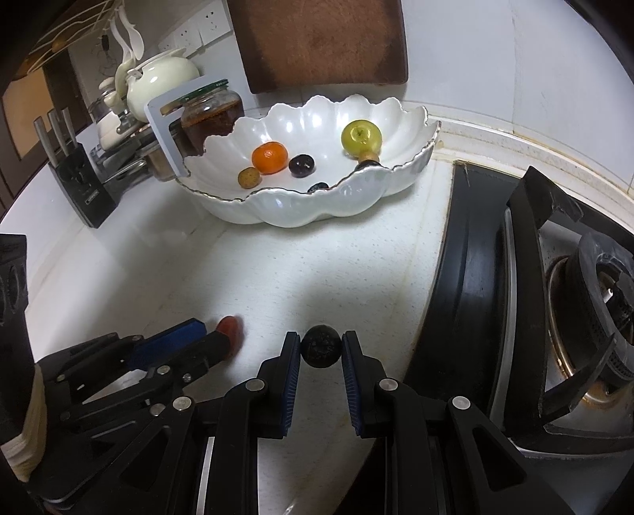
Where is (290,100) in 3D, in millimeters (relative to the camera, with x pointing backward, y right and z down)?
(-352, -54, -305)

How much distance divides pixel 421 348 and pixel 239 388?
0.105 metres

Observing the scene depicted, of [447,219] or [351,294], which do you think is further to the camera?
[447,219]

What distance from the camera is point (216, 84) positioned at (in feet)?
0.814

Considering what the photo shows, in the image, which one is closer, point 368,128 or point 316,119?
point 368,128

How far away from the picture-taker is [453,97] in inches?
9.11

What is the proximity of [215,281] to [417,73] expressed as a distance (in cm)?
35.7

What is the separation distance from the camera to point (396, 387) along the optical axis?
2.98 inches

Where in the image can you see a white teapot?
(161,81)

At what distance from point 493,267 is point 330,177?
0.187 metres

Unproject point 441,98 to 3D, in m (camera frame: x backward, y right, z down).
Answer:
(-0.242, 0.166, -0.239)

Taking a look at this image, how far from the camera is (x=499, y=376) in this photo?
101mm

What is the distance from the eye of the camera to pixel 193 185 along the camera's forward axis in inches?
8.05

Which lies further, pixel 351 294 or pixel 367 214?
pixel 367 214

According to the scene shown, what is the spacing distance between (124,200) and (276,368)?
23.99 inches

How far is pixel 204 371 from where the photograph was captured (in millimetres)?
110

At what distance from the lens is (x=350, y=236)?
0.665 feet

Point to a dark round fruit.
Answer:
[321,346]

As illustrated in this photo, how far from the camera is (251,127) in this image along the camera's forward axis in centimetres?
30.3

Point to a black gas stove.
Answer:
[555,285]

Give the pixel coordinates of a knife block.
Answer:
(85, 186)
